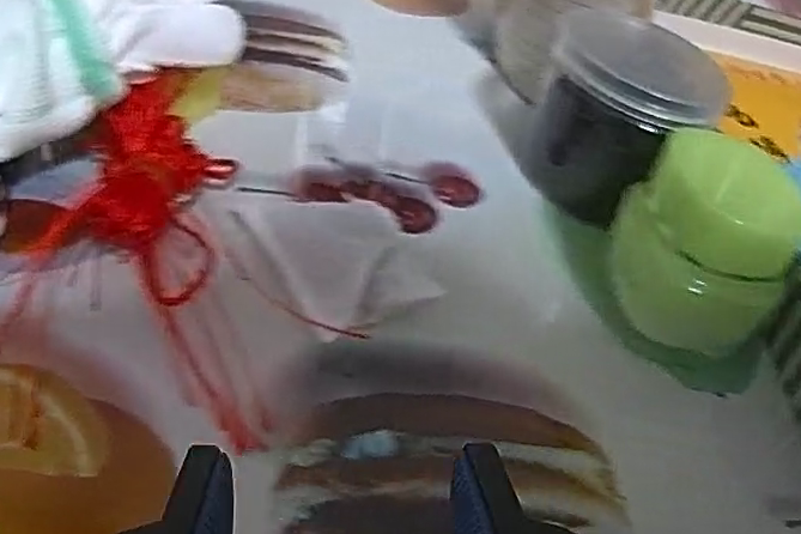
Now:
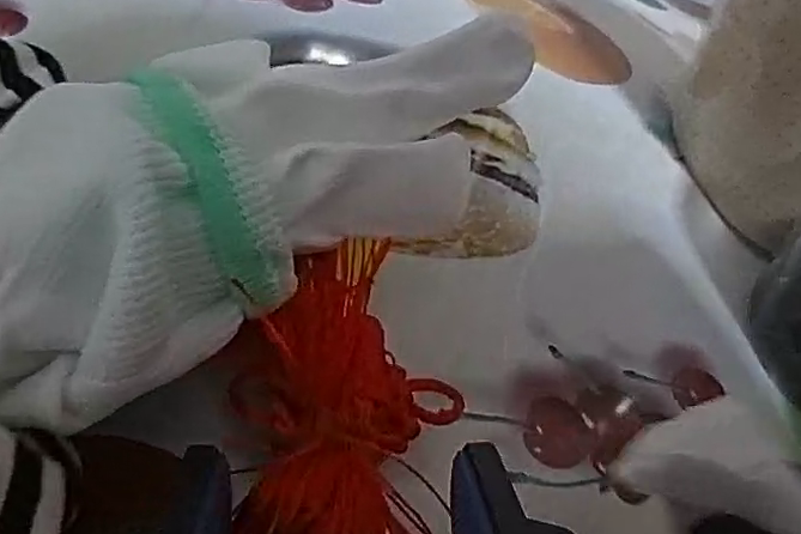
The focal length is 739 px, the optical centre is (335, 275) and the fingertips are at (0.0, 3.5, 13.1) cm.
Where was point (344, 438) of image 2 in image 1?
[146, 167]
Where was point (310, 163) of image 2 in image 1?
[124, 18]
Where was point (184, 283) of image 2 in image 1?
[58, 82]
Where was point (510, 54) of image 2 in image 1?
out of view
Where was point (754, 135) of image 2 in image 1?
[529, 25]
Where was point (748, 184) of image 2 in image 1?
[534, 65]
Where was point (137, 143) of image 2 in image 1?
[32, 13]
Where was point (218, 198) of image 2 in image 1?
[75, 37]
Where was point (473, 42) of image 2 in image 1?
out of view
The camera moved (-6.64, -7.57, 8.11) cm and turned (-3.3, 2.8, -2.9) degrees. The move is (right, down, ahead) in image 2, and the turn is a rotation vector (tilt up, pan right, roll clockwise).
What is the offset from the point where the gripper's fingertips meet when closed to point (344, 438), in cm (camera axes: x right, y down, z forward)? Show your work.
Same point in image 1: (146, 167)
Lens distortion: small
Without the rotation = (146, 167) rotated by (3.3, -2.8, 2.9) degrees = (112, 111)
Parallax in y = 111 - 438 = -327 px
Pixels from centre = 111 - 275 = -164 px
Depth = (focal length · move down - pixels from centre · move ahead) / parallax = (739 · (-7.57) - (-164) · 8.11) / (-327) = (-5594.23 - (-1330.04)) / (-327) = -4264.19 / (-327) = 13.0 cm
Right of the camera = (x - centre x) · depth / focal length = (344 - 335) · 13.0 / 739 = 0.2 cm
Down from the camera = (y - centre y) · depth / focal length = (438 - 275) · 13.0 / 739 = 2.9 cm
Offset = (right, down, depth) - fingertips = (0.2, 2.9, 13.0) - (0.0, 3.5, 13.1) = (0.2, -0.6, -0.1) cm
Between the fingers? yes
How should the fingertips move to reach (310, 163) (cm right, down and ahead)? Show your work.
Same point in image 1: (124, 18)
Lens distortion: too large to triangulate
Depth ≈ 12.2 cm
Right of the camera = (x - centre x) · depth / focal length = (310 - 335) · 12.2 / 739 = -0.4 cm
Down from the camera = (y - centre y) · depth / focal length = (163 - 275) · 12.2 / 739 = -1.8 cm
Offset = (right, down, depth) - fingertips = (-0.4, -1.8, 12.2) - (0.0, 3.5, 13.1) = (-0.4, -5.3, -0.9) cm
Between the fingers? no
